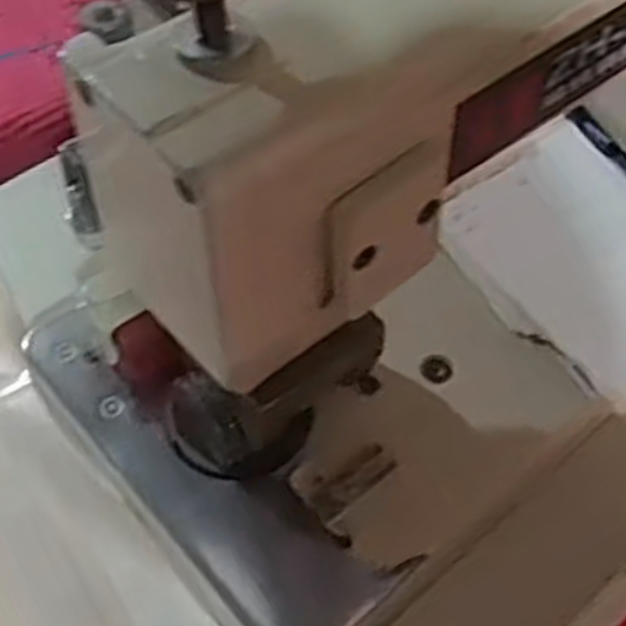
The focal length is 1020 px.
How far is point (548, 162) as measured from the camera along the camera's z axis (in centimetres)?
62.0

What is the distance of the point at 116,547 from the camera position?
21.37 inches

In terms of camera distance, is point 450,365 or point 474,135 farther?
point 450,365

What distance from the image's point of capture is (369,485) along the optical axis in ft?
1.689

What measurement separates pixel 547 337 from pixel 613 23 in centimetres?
19.3

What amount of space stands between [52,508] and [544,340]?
0.276m

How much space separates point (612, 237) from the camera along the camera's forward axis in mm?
614

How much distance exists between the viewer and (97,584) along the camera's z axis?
0.533 meters

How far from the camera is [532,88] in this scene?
39.5cm

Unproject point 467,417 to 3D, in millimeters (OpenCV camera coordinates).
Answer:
(82, 54, 539)

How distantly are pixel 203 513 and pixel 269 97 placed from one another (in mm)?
245

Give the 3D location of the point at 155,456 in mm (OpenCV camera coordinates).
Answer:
(-79, 71, 522)

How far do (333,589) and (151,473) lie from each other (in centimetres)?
10.8

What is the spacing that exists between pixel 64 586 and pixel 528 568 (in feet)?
0.767

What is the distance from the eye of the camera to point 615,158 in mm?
615

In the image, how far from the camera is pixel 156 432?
1.762 feet

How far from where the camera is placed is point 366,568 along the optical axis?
483 mm

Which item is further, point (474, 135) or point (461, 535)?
point (461, 535)

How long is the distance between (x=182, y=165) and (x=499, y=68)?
132 millimetres

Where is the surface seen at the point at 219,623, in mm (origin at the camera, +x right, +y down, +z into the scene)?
(-46, 154, 523)
